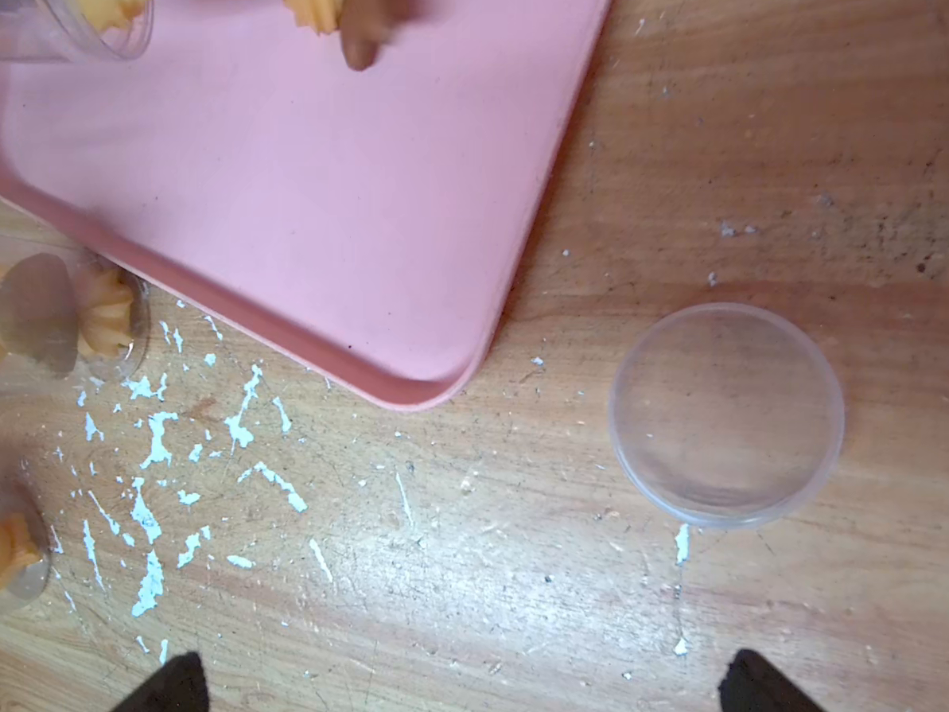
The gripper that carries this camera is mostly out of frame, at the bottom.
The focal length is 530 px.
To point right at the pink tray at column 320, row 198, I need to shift 6.2 cm left and 5.1 cm up.
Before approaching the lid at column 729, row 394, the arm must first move 8.1 cm right and 0.8 cm up.
